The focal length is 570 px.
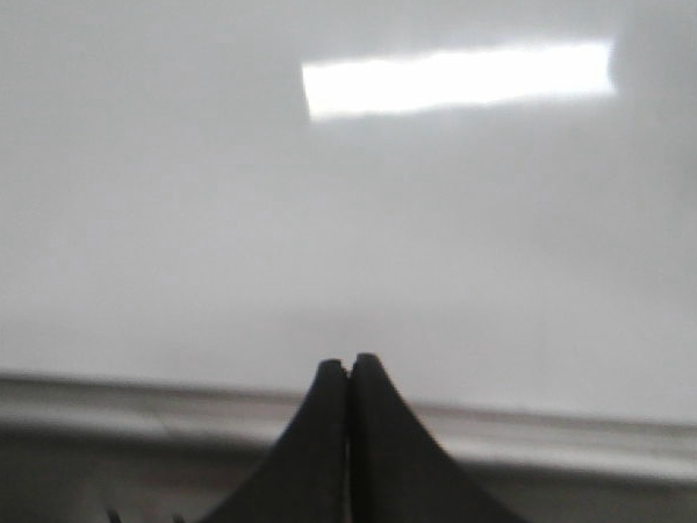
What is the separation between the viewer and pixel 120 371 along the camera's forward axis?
249mm

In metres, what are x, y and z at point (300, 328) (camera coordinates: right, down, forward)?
(-0.020, 0.028, 0.241)

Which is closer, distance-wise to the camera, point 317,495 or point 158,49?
point 317,495

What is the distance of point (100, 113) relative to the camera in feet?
0.855

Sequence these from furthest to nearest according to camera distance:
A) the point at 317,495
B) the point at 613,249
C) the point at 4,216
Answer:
the point at 4,216, the point at 613,249, the point at 317,495

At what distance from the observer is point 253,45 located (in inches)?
10.27

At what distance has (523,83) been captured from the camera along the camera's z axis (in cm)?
24.9

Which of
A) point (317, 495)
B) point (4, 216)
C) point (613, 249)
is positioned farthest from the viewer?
point (4, 216)

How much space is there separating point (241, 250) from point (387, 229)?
0.064 metres

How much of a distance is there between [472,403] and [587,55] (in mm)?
159

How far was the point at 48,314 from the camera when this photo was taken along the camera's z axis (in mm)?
248

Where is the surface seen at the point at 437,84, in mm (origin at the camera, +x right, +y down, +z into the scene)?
(40, -79, 252)

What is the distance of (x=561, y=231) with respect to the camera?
238 millimetres

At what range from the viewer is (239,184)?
0.251m

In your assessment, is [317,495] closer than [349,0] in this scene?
Yes

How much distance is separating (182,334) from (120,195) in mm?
68

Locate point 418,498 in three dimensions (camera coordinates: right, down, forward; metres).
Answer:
(0.008, 0.028, 0.069)

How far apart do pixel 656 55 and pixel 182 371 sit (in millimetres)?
247

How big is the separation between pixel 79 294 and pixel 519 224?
190mm

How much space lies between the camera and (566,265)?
0.774 feet

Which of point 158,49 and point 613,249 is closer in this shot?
point 613,249

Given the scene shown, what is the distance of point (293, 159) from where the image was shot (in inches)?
9.90

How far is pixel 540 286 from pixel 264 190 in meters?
0.125
